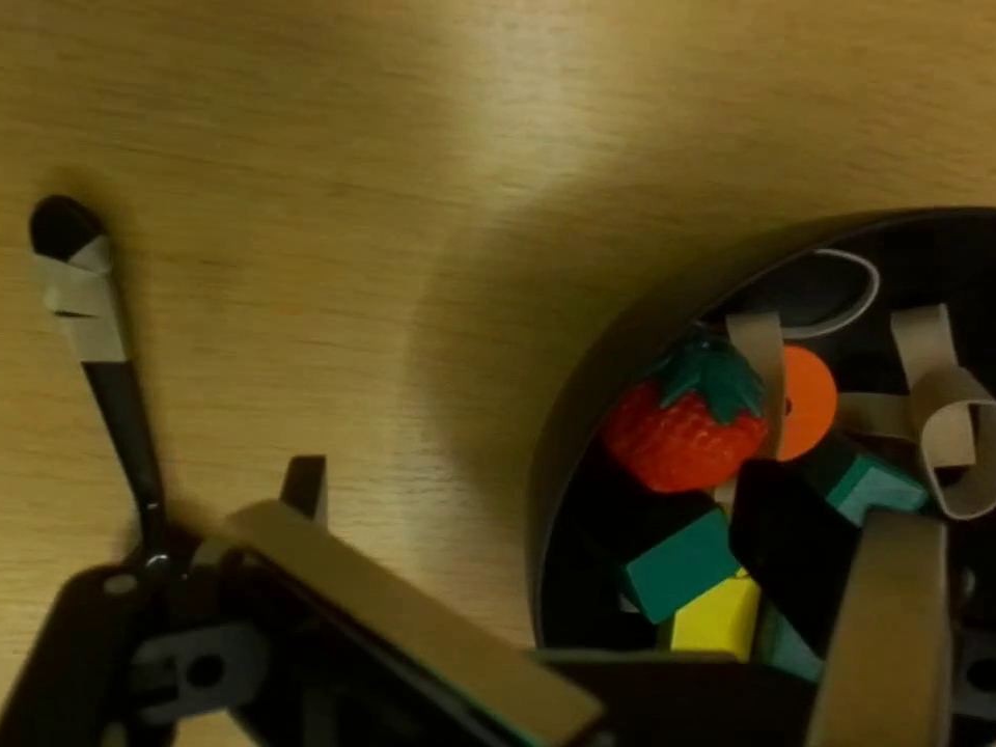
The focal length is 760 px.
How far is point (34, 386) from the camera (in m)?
0.215
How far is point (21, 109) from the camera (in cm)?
19.0
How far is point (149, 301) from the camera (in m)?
0.210
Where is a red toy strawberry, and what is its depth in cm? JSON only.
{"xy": [688, 442], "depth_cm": 19.9}
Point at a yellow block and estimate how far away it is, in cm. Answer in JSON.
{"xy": [715, 617], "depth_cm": 24.5}
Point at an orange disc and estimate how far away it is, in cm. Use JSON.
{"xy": [810, 405], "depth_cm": 23.0}
